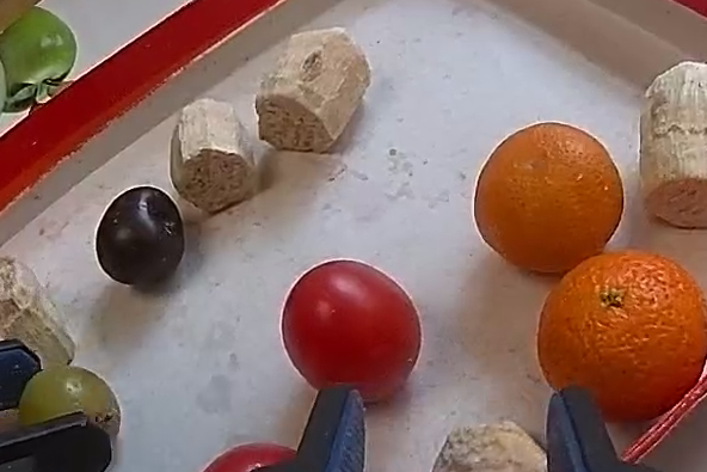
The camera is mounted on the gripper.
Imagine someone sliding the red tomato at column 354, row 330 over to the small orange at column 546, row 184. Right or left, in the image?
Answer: right
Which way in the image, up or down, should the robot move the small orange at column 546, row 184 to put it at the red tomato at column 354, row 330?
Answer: down
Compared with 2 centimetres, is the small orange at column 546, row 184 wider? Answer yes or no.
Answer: Yes.
